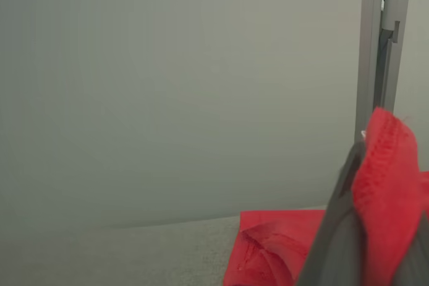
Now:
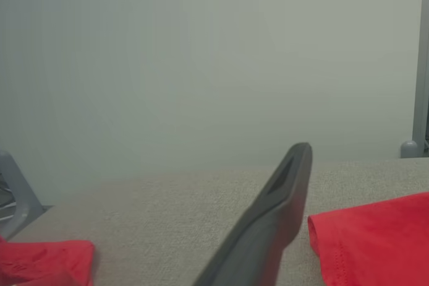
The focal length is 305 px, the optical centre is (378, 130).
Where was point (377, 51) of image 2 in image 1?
[306, 54]
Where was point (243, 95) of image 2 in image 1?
[120, 107]
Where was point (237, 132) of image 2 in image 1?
[116, 157]
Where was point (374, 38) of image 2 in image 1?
[303, 37]
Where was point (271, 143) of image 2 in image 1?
[166, 169]
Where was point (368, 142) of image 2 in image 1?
[298, 164]
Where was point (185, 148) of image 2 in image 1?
[41, 179]
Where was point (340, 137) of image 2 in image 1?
[262, 159]
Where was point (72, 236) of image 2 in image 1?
out of view
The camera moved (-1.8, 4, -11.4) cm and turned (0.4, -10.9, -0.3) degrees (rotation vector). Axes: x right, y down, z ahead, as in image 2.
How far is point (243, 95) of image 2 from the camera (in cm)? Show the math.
Match in image 1: (120, 107)
Lens distortion: too large to triangulate
Depth by eye ≈ 62.3 cm
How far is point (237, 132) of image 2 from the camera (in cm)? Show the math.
Match in image 1: (116, 157)
Lens distortion: too large to triangulate
Depth by eye ≈ 66.1 cm
